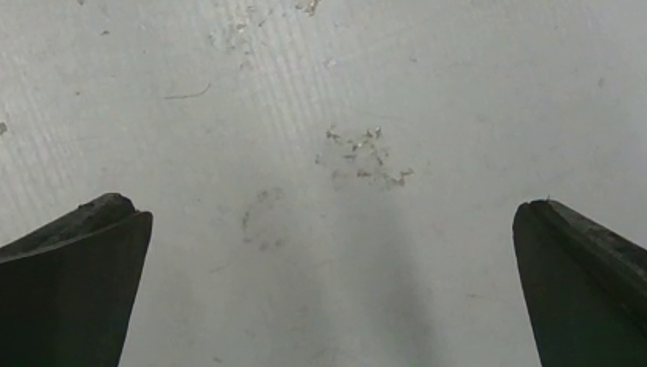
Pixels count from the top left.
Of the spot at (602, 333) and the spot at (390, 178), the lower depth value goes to the spot at (602, 333).
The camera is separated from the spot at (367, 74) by 10.6 in.
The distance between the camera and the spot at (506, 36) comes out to 10.8 in.
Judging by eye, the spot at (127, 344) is 10.6 in from the camera.
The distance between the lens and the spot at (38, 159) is 10.1 in.
